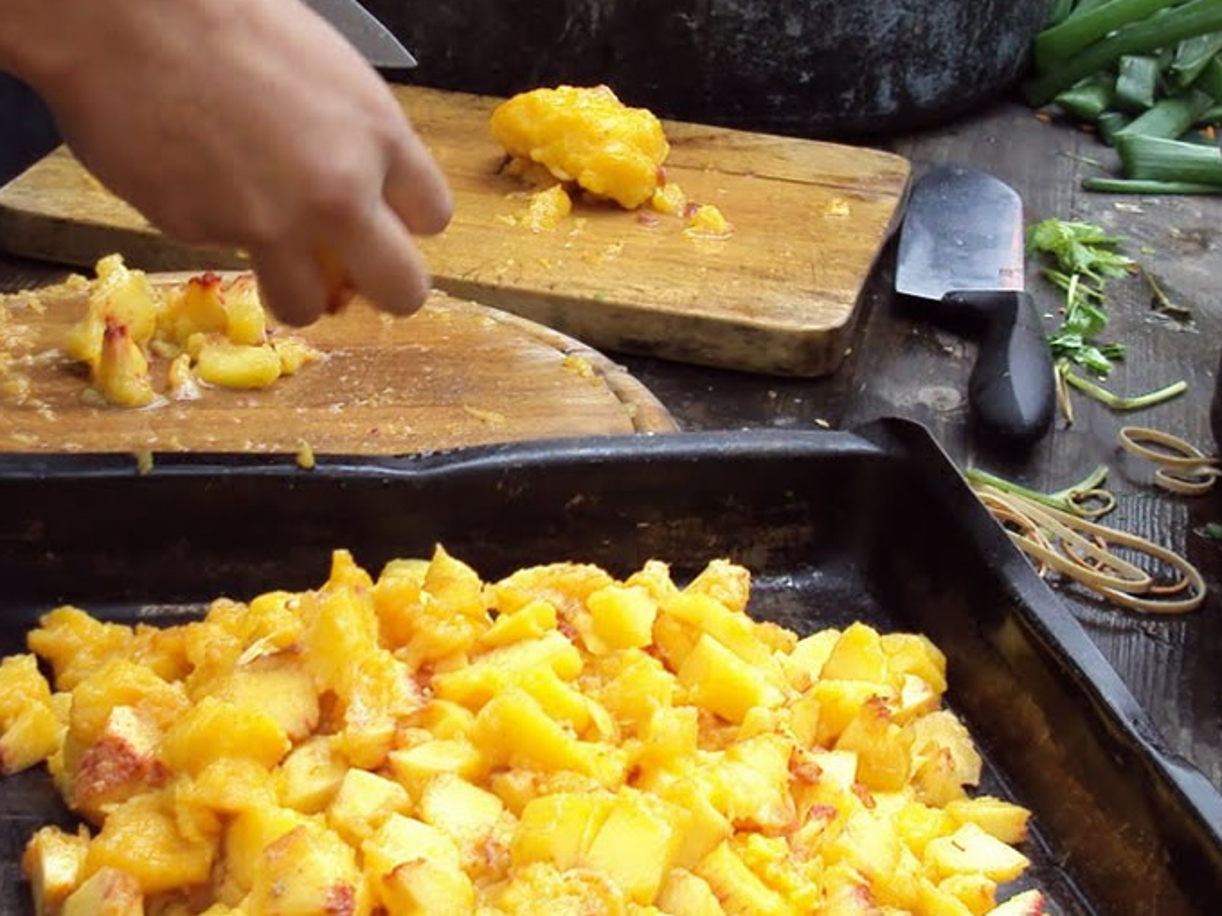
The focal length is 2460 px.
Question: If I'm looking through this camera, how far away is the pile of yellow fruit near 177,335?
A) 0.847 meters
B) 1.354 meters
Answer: B)

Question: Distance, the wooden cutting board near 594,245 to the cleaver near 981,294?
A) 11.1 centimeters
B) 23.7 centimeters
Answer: B)

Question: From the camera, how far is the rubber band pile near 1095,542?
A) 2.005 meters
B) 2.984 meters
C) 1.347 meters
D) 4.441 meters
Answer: C)

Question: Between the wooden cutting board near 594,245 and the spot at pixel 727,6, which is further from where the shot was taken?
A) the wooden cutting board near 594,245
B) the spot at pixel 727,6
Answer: B)

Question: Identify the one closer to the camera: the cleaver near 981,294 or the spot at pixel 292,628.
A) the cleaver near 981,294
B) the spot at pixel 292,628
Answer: B)

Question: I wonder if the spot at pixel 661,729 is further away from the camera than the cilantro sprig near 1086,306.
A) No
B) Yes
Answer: A)

